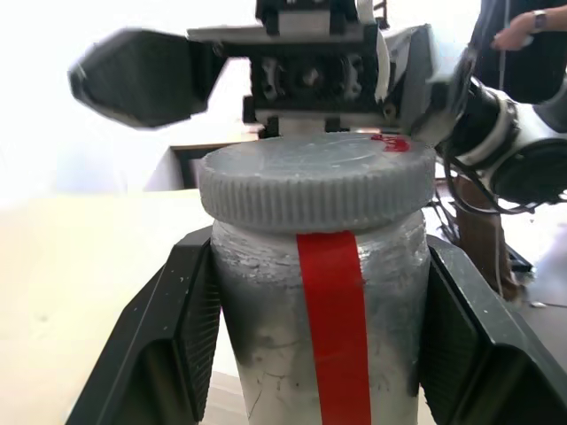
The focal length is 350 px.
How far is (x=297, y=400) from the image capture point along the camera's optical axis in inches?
2.80

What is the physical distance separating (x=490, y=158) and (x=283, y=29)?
0.708 ft

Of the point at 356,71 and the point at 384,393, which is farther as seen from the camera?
the point at 356,71

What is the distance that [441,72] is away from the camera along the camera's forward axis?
0.075 metres

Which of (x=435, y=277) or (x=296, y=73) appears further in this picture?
(x=296, y=73)

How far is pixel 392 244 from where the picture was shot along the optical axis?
0.210 ft

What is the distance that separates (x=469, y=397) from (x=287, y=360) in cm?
3.3

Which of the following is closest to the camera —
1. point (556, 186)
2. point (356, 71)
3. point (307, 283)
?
point (307, 283)

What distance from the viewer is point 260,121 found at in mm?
141

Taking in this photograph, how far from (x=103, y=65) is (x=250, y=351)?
0.082 metres

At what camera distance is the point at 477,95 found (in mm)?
245

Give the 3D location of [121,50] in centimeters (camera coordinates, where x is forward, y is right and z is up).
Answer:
(9.7, -4.5, 4.6)

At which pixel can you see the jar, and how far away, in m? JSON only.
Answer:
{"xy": [319, 302], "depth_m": 0.062}

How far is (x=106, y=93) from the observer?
3.70 inches

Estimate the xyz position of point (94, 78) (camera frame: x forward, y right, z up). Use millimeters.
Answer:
(90, -49, 35)

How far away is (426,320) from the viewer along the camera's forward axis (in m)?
0.075

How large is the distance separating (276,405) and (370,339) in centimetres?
2.7

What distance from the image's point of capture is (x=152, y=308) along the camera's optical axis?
2.55 inches
